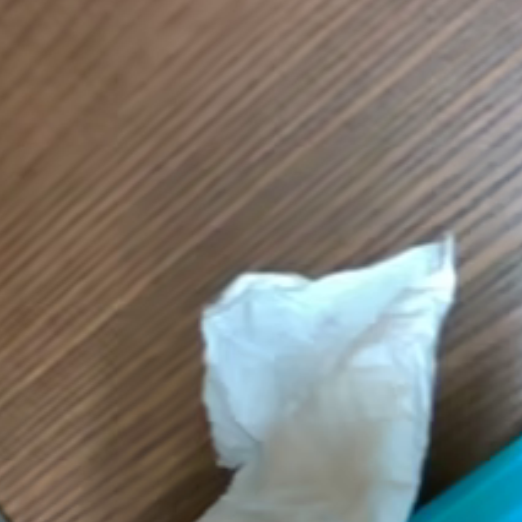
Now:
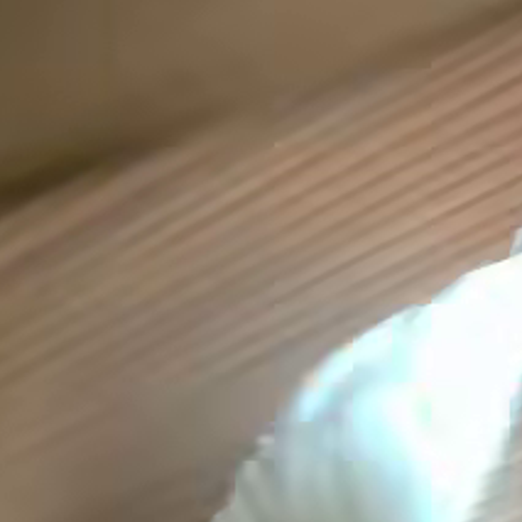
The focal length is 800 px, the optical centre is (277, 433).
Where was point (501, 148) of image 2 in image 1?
out of view
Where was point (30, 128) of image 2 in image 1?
out of view
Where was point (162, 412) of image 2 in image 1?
[176, 82]
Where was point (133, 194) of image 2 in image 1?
out of view
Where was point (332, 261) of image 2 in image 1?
out of view
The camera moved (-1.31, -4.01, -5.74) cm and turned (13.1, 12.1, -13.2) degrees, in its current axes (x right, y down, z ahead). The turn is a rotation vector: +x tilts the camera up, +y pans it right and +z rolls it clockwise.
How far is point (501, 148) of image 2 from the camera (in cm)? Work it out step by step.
Match in image 1: out of view, so can't triangulate
Depth: about 25.6 cm
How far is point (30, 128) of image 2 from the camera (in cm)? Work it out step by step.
Match in image 1: out of view, so can't triangulate
Depth: about 22.9 cm
